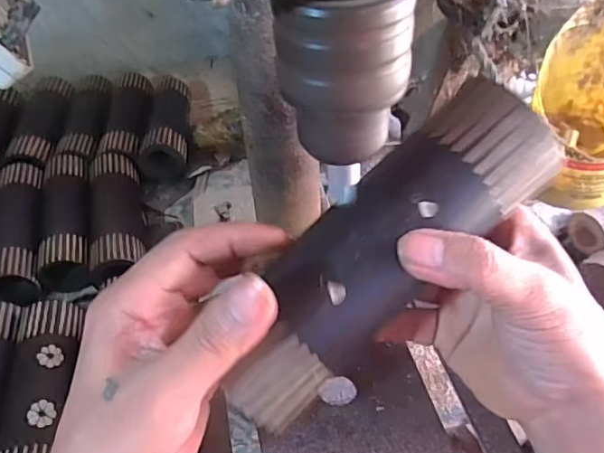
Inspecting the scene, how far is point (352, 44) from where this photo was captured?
0.153m

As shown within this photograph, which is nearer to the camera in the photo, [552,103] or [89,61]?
[552,103]

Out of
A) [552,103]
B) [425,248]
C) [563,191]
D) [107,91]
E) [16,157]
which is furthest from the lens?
[107,91]

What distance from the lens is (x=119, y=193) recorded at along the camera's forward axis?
1.957 ft

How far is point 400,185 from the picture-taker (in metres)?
0.237

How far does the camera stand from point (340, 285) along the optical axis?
22.8 cm

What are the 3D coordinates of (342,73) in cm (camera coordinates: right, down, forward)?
(1.2, -4.5, 15.9)

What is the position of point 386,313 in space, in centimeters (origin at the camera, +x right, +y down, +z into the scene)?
(3.9, 4.0, 24.7)

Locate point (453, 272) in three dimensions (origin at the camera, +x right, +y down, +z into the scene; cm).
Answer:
(6.1, 1.9, 21.7)

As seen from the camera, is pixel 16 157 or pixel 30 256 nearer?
pixel 30 256

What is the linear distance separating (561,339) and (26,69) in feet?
0.938

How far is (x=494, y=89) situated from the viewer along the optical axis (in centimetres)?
23.8

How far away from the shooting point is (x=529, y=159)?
0.778 ft

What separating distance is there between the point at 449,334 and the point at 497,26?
305mm

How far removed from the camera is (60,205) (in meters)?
0.587

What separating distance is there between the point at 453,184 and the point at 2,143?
62.0 centimetres

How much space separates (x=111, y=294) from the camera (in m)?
0.233

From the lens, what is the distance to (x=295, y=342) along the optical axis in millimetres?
226

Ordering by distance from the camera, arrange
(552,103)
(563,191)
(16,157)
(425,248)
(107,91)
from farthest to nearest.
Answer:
(107,91) → (16,157) → (552,103) → (563,191) → (425,248)

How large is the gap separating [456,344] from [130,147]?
507 mm

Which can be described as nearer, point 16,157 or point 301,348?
point 301,348

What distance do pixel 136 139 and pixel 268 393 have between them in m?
0.521
